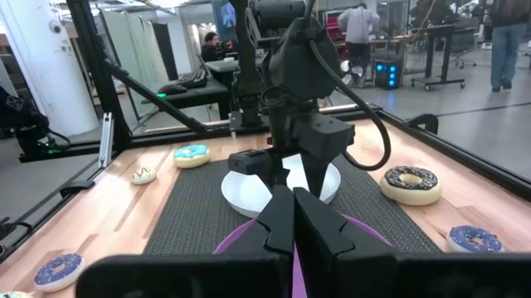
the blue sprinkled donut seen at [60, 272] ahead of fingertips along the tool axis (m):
0.145
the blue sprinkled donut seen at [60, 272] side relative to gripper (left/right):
left
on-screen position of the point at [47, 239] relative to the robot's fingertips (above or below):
below
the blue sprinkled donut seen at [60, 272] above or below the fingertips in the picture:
below
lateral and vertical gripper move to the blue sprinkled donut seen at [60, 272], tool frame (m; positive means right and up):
(-0.254, -0.187)
